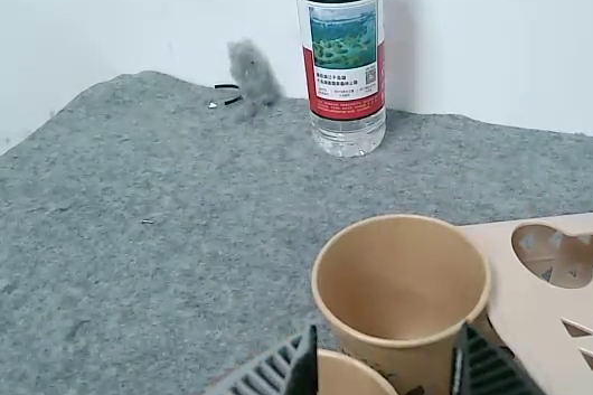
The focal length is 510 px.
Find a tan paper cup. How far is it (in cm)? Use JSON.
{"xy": [398, 281], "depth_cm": 23.3}
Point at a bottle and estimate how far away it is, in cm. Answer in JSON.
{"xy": [339, 15], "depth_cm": 32.6}
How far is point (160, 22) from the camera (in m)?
0.456
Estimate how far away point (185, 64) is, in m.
0.476
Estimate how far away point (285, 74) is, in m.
0.450
